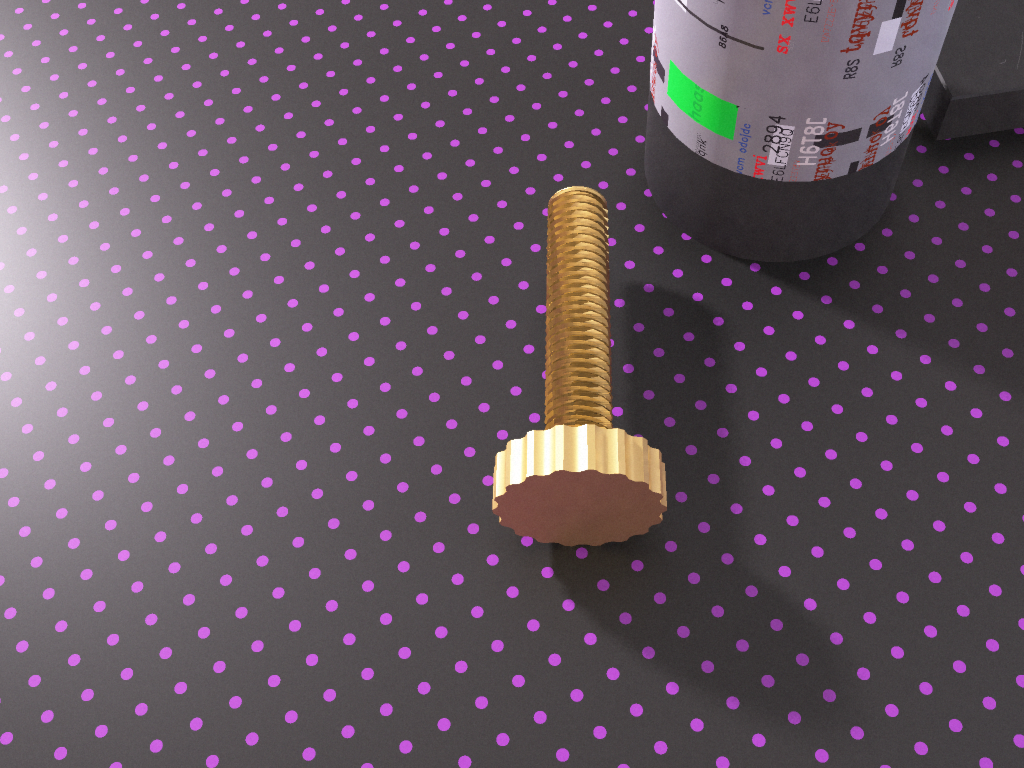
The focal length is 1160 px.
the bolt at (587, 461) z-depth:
30 cm
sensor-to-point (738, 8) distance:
31 cm
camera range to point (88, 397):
38 cm
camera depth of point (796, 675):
32 cm
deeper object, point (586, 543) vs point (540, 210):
point (540, 210)
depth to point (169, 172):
43 cm
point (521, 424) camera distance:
36 cm
